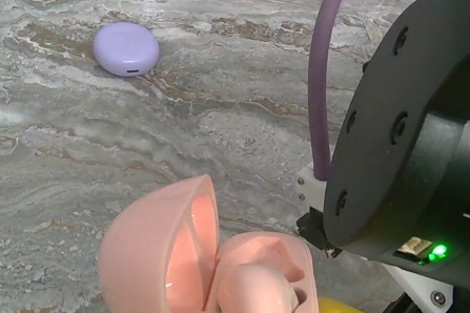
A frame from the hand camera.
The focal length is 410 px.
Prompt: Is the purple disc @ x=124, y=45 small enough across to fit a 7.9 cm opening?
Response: Yes

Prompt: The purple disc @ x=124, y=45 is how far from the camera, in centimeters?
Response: 31.1 cm

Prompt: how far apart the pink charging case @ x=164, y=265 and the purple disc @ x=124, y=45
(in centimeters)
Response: 28.6 cm

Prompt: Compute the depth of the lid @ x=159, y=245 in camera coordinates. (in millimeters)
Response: 62 mm

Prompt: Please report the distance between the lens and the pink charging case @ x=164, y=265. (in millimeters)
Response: 59 mm

